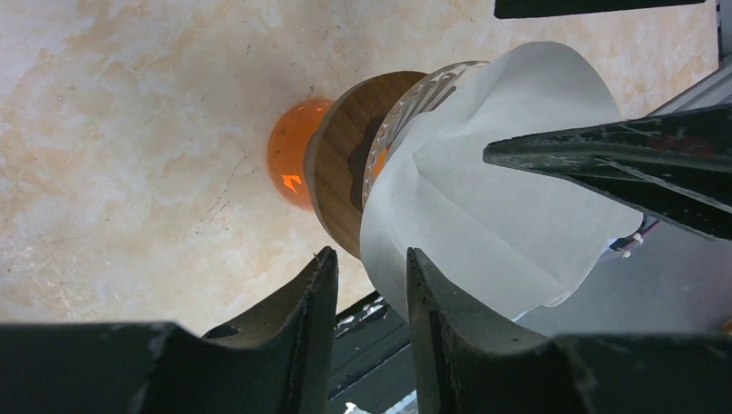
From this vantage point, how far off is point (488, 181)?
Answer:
Approximately 154 mm.
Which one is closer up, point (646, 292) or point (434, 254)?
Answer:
Point (434, 254).
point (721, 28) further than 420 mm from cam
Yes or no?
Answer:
Yes.
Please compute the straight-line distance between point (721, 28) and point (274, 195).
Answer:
Approximately 647 mm.
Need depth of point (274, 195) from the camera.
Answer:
Approximately 314 mm.
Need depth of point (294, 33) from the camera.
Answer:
Approximately 297 mm.
